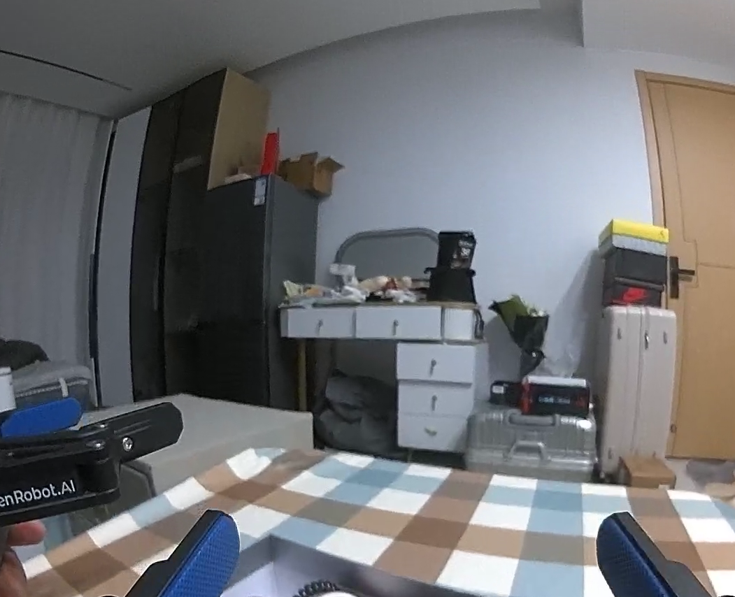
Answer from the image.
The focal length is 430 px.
### Give the depth of the spot at (258, 152) relative to the camera. Round it.
~9ft.

### Give the depth of the spot at (242, 312) relative to the camera. Round it.
~7ft.

### Give the depth of the spot at (494, 89) relative to the camera. Round it.
~7ft.

### Give the depth of the spot at (716, 110) relative to the camera. Round it.
~5ft.

